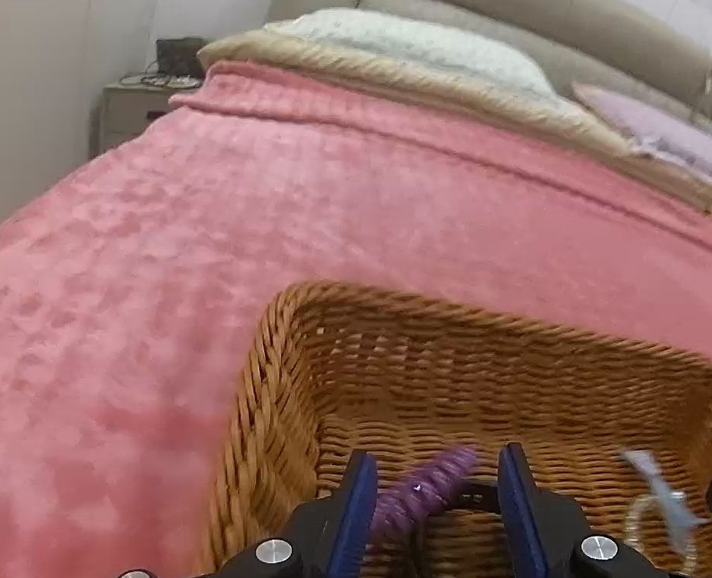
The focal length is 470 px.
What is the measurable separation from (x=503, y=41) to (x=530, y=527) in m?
1.593

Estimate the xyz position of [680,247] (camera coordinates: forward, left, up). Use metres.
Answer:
(0.731, -0.596, 0.095)

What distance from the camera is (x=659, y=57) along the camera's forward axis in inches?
51.84

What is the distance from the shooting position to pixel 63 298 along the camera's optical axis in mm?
270

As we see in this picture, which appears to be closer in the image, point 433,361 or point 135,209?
point 433,361

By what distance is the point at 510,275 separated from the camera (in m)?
0.425

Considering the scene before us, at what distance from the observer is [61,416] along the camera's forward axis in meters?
0.195

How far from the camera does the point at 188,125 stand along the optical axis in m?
0.645

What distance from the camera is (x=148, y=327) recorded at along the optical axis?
10.38 inches

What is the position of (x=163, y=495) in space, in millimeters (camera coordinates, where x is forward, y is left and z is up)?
(176, 85, -83)

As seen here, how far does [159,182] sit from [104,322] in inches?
9.14

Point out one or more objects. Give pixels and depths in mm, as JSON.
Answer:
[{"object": "pink bedspread", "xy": [54, 336], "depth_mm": 240}, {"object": "wicker basket", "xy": [285, 390], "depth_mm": 176}]

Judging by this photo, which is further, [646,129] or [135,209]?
[646,129]

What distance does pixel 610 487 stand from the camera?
20.7cm

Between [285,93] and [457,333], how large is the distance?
762 millimetres

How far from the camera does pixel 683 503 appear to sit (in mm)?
198

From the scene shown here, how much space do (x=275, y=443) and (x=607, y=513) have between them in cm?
16.7
